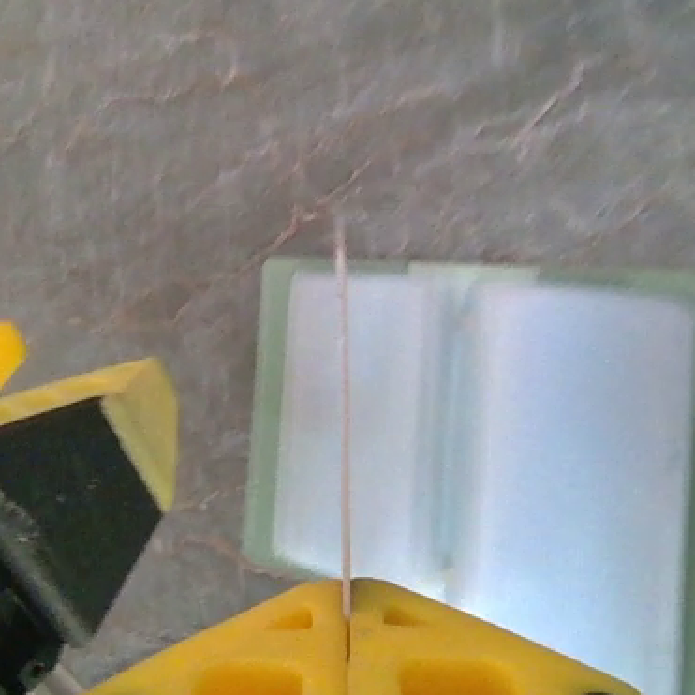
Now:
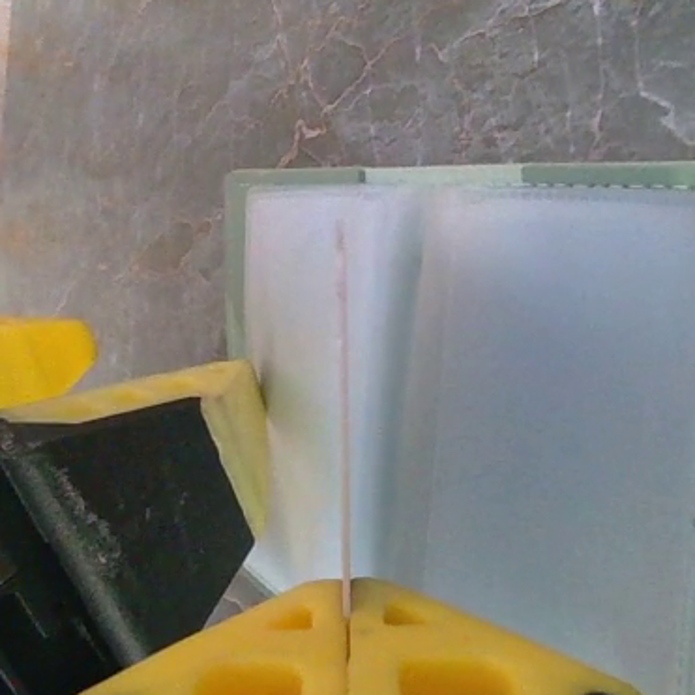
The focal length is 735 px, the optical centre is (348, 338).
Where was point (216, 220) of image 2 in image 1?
[215, 279]
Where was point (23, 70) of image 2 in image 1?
out of view
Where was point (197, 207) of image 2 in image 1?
[193, 269]
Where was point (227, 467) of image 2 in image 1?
moved
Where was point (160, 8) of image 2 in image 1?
[130, 105]
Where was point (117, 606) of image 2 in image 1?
moved
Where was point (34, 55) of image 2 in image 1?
out of view
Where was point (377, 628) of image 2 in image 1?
on the gripper
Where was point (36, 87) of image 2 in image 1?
out of view
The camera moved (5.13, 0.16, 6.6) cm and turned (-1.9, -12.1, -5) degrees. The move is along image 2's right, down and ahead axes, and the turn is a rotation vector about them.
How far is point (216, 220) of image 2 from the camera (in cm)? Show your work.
In image 1: (215, 279)
Lens distortion: small
With the camera's turn undone = (215, 279) rotated by (1.9, 12.1, 5) degrees = (378, 251)
Disparity in x = 378 - 216 = 162 px
Pixels from centre = 378 - 348 = 30 px
Depth = (focal length * move right - pixels from centre * move ahead) / disparity = (735 * 5.13 - 30 * 6.6) / 162 = (3770.55 - 198) / 162 = 3572.55 / 162 = 22.1 cm
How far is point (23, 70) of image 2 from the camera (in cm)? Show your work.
In image 1: out of view, so can't triangulate
Depth: about 47.3 cm
